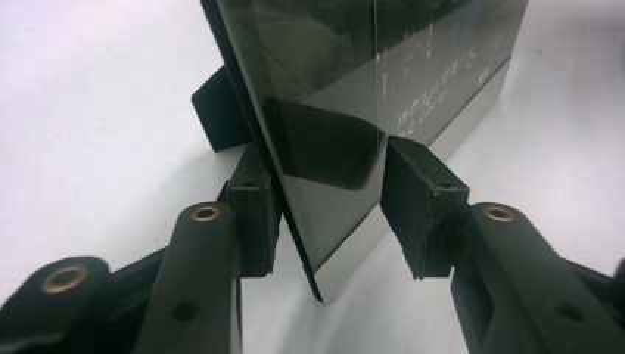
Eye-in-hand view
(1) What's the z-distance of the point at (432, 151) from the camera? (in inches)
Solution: 5.7 inches.
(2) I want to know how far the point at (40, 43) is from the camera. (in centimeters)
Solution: 21.9 centimeters.
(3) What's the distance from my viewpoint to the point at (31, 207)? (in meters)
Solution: 0.151 meters.
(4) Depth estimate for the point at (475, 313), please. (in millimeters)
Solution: 70 millimeters.
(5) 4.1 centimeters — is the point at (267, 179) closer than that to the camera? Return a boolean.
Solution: False
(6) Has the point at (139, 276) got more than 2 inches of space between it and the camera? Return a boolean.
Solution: True
